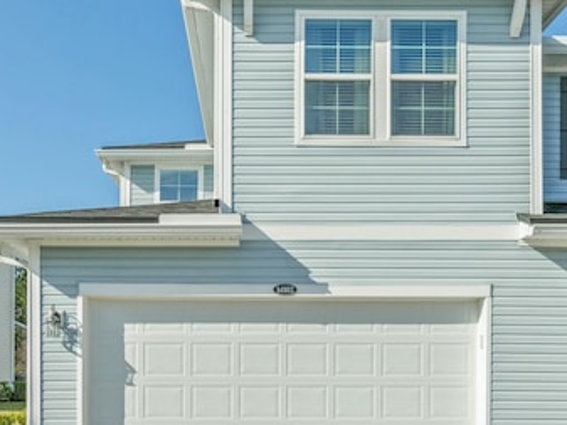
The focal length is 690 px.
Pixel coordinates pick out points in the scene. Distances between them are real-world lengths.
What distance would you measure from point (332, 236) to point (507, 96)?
2819 mm

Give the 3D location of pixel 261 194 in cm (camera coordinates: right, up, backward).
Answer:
(-27, 23, -865)

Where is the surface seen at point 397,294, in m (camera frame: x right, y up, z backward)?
(1.42, -1.03, -8.47)

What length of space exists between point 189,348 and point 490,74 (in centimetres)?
513

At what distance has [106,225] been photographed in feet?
27.5

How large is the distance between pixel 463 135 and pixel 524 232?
142 centimetres

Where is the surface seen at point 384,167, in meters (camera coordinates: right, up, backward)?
(1.27, 0.57, -8.59)

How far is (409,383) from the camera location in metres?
8.50

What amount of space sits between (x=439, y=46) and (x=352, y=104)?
1338mm

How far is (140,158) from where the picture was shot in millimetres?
16437

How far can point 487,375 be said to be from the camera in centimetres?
826

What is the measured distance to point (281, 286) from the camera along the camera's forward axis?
8.53 metres

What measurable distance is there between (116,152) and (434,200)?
9.56m

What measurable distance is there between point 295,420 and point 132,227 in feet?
10.2

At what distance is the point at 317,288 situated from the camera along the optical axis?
8525mm

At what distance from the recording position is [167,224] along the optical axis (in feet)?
27.5

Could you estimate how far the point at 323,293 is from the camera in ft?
27.9

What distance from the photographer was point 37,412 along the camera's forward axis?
8568 millimetres
